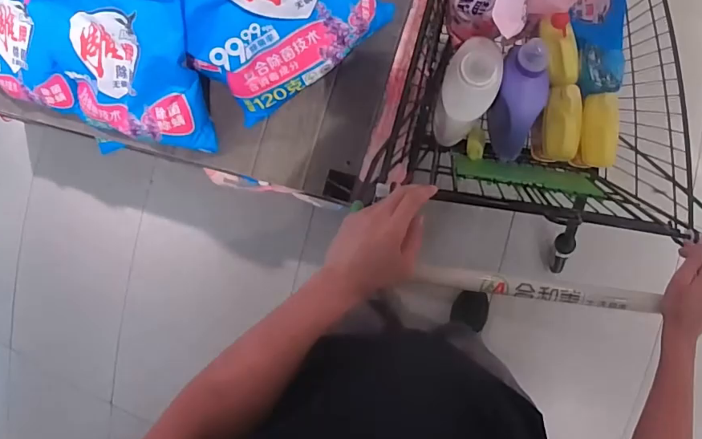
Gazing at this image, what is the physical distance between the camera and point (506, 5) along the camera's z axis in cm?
69.7

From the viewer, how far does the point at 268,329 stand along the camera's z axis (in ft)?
1.533

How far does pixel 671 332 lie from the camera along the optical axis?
0.493 meters

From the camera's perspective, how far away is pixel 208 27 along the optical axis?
1.812 ft

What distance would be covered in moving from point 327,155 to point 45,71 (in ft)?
1.542

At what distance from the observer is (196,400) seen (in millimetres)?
389

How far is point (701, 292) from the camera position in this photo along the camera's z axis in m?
0.489

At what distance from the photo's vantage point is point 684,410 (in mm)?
439

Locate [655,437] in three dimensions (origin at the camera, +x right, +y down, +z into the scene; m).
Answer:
(0.333, 0.241, 0.429)

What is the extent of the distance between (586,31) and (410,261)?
65.5 cm

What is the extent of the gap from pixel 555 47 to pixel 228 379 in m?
0.798

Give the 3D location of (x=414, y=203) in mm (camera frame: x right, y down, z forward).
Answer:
(69, -18, 539)

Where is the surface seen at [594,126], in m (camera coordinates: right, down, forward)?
(0.454, -0.179, 0.834)

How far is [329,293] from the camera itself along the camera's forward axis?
1.633ft

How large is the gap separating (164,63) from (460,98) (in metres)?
0.474

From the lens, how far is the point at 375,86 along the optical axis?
0.669 meters
